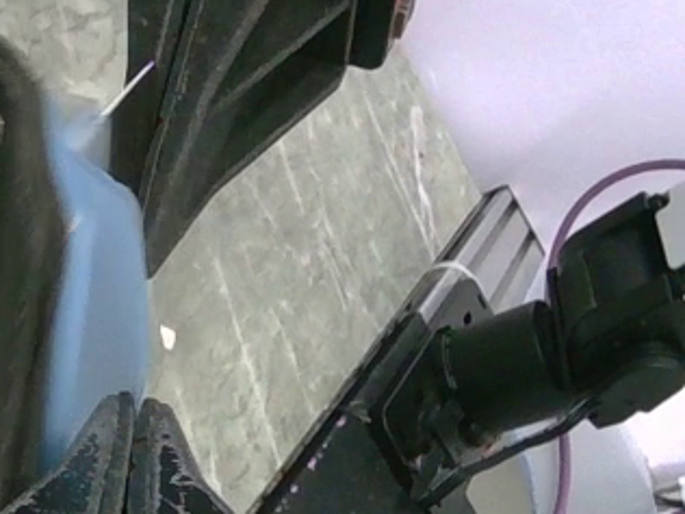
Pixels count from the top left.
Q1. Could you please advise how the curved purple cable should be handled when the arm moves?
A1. Gently, without pinching or snagging it.

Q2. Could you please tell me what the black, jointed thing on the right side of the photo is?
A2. A robotic arm.

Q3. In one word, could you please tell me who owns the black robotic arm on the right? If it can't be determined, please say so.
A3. Unknown

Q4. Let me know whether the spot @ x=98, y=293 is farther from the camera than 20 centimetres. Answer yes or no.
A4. No

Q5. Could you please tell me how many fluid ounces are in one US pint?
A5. There are 16 US fluid ounces in one US pint.

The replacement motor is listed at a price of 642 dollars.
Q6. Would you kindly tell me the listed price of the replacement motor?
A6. The replacement motor is listed at 642 dollars.

